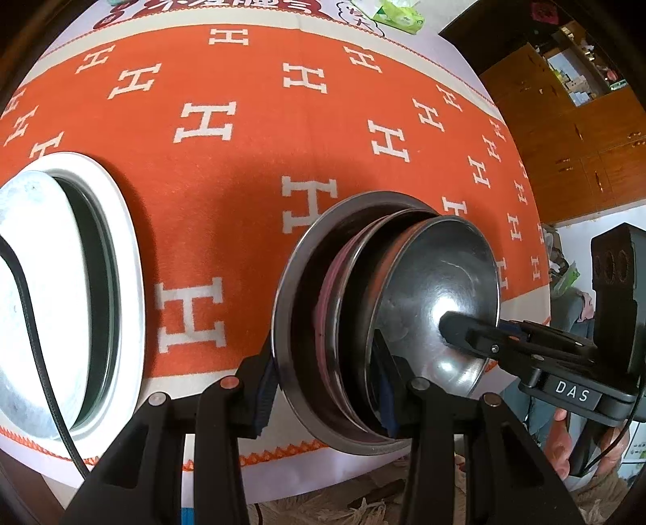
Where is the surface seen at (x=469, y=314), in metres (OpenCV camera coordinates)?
(0.099, 0.027, 0.142)

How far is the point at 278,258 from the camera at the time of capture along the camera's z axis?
165 mm

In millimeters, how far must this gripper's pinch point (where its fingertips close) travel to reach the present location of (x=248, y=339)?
51

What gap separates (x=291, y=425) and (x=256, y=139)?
215mm

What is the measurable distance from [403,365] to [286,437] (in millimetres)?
117

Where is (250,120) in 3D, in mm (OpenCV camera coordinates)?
(-57, -124, 168)

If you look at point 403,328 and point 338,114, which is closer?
point 403,328

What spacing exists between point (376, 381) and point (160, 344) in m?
0.129

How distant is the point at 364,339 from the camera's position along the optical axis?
0.287ft

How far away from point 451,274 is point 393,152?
14.8 cm

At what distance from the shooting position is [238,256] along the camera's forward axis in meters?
0.155

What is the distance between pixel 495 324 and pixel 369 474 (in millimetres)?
174

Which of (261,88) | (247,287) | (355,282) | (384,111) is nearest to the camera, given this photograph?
(355,282)

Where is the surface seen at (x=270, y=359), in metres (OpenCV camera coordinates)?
(-0.020, 0.034, 0.094)

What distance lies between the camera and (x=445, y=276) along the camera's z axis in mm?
138

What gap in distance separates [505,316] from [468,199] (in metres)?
0.166

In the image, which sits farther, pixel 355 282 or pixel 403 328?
pixel 403 328

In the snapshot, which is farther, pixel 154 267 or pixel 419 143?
pixel 419 143

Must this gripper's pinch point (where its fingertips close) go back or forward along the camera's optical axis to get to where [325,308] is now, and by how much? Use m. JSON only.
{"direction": "back", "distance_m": 0.038}

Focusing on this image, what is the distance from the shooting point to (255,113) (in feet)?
0.559

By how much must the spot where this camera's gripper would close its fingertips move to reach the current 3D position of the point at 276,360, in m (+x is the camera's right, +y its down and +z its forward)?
(-0.018, 0.000, -0.034)

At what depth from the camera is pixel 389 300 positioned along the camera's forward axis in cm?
13.5

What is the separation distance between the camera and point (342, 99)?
207 millimetres

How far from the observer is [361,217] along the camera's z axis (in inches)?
4.75

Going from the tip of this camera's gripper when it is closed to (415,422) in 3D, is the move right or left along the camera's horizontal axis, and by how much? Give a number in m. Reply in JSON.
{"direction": "right", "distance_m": 0.029}

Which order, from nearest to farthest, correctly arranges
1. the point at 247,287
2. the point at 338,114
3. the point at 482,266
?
the point at 482,266 → the point at 247,287 → the point at 338,114

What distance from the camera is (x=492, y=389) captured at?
0.248 meters
